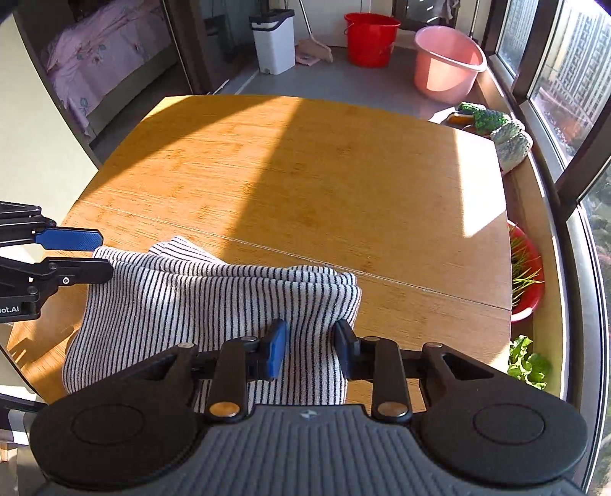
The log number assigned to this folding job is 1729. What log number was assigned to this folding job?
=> The log number assigned to this job is 1729.
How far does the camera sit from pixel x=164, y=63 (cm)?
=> ~139.8 cm
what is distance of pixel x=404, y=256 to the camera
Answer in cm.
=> ~25.6 cm
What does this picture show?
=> A robot gripper is at a piece of striped cloth on a wooden table, with buckets, a bin and a bed in the background and windows and vegetables along the right side.
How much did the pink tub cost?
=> The photo can't show what the pink tub cost, so I can't tell.
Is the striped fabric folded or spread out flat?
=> The striped fabric is folded.
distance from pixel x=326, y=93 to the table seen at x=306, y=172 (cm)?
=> ~119.6 cm
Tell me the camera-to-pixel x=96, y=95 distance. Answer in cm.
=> ~100.3 cm
